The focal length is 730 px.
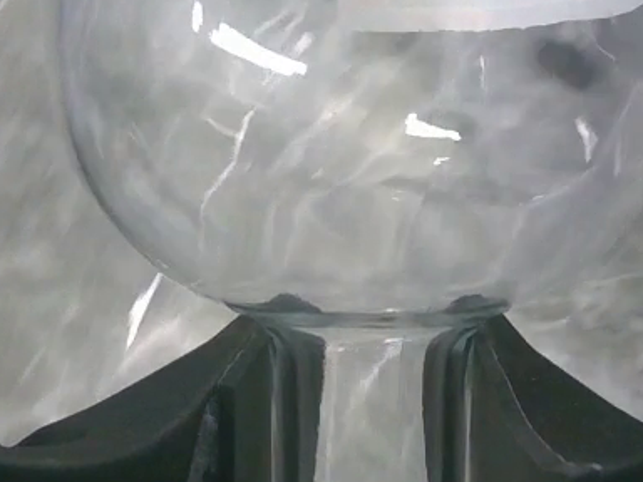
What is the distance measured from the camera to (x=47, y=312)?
360mm

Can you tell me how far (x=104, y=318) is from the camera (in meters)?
0.354

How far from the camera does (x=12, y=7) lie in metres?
0.368

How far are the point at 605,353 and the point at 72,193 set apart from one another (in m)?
0.256

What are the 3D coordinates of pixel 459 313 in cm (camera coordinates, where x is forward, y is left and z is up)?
(8.8, -1.7, -0.9)

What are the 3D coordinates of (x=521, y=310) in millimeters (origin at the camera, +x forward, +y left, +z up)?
(312, -88, -30)

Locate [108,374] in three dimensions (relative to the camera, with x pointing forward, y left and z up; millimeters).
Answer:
(353, 97, -61)

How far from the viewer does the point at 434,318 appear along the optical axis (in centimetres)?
9.2

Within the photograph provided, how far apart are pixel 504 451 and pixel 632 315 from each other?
0.841 feet

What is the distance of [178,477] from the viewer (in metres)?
0.074

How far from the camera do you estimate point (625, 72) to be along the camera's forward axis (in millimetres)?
93

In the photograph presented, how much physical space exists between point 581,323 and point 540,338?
0.019 metres

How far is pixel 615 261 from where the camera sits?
303 mm

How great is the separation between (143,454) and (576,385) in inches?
2.11

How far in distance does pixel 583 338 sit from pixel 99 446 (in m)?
0.272

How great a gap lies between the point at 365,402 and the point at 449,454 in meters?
0.013

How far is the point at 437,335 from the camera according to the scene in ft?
0.304

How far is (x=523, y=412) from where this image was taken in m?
0.082
